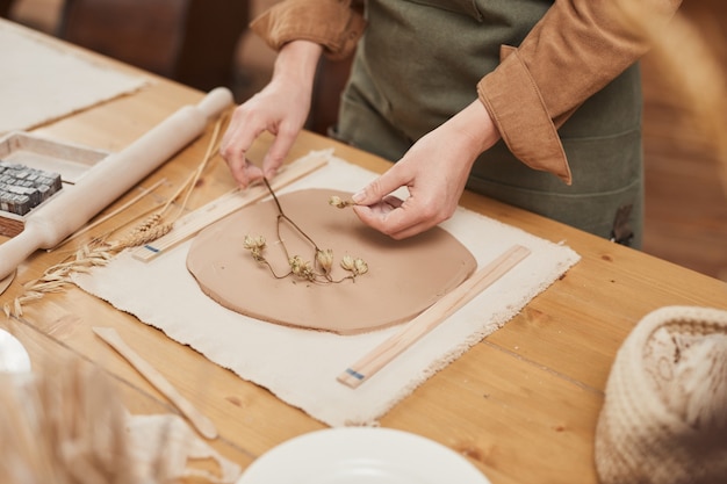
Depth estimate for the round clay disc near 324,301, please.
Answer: 118 cm
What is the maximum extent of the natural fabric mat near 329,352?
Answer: 47 cm
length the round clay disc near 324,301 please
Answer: 29 cm
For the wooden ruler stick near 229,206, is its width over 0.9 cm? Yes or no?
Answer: Yes
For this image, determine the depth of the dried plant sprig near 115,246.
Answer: 125 cm
